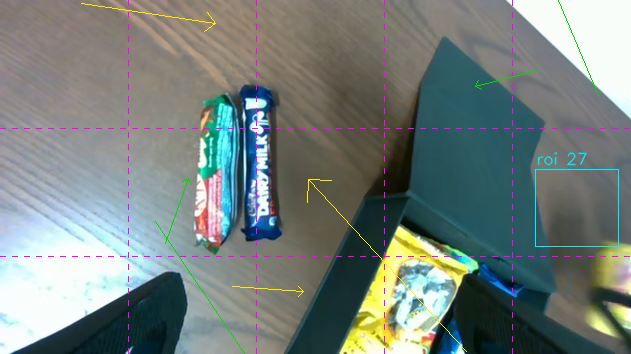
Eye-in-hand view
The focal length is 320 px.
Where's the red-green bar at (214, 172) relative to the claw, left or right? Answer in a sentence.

The red-green bar at (214, 172) is positioned to the gripper's left.

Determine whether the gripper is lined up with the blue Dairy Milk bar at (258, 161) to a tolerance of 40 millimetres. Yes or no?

no

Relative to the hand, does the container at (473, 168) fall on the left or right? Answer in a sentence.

Compared with the jaws, the container at (473, 168) is off to the right.

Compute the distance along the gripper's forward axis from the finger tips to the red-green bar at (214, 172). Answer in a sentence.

The along-axis distance from the fingertips to the red-green bar at (214, 172) works out to 178 millimetres.

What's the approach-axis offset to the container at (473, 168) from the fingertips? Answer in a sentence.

In the pointing direction, the distance still to close between the jaws and the container at (473, 168) is 252 millimetres.

